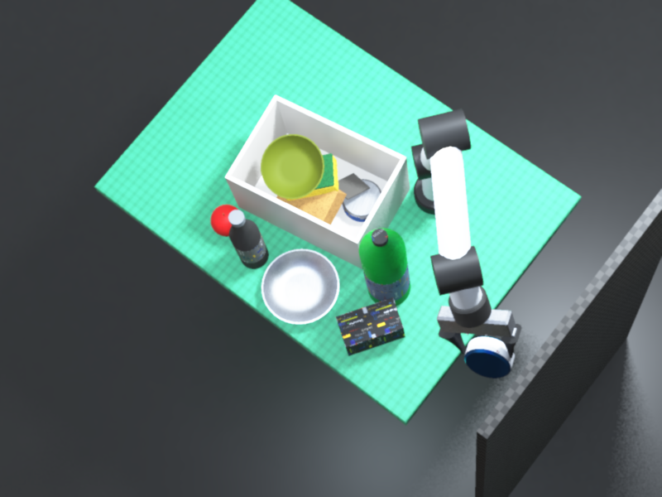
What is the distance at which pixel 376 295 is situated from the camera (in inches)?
105.04

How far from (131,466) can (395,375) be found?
0.995 metres

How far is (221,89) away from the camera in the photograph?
9.583 feet

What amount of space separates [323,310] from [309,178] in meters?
0.267

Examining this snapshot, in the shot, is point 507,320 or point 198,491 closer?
point 507,320

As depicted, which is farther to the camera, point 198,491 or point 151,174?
point 198,491

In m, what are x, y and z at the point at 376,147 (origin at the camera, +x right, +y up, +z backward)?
(0.089, 0.200, -2.658)

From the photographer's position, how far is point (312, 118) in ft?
8.870

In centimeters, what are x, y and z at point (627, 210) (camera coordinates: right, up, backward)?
(76.6, 9.7, -348.2)

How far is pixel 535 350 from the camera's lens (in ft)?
11.114

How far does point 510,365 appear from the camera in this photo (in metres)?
2.364

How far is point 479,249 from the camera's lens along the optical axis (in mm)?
2748

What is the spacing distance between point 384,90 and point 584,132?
87.9 cm

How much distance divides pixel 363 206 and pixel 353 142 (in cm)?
14.0

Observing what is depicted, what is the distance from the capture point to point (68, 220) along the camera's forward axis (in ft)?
11.893

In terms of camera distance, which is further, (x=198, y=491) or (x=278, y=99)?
(x=198, y=491)

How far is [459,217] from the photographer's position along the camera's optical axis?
86.49 inches
